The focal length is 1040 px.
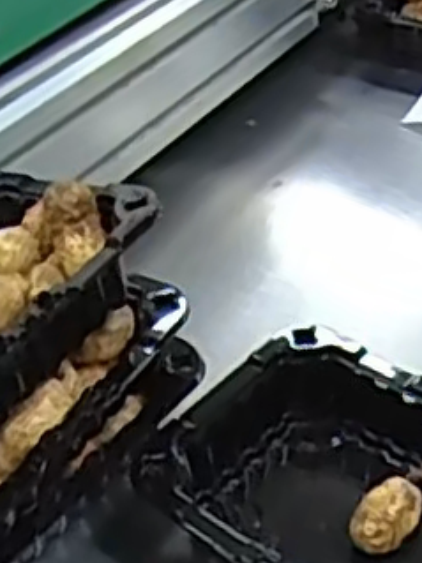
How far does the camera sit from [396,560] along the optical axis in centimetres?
44.8

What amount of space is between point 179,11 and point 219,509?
1.042 feet

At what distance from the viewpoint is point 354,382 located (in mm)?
492

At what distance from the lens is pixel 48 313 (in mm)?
393

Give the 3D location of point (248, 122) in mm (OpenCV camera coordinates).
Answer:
(26, -112, 726)

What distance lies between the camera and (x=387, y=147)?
713 millimetres

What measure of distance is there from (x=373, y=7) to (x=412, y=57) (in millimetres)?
49

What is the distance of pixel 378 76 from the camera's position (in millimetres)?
790

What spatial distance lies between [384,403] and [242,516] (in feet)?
0.270

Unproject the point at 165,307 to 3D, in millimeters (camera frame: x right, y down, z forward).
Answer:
(-21, 12, 483)

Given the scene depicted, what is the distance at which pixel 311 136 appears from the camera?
72.5 cm

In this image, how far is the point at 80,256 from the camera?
17.23 inches

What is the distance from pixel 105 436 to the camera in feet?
1.599

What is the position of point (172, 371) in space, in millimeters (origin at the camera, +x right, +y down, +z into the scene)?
(-18, 42, 497)

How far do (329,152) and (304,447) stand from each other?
0.903 feet

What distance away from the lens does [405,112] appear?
0.742 m
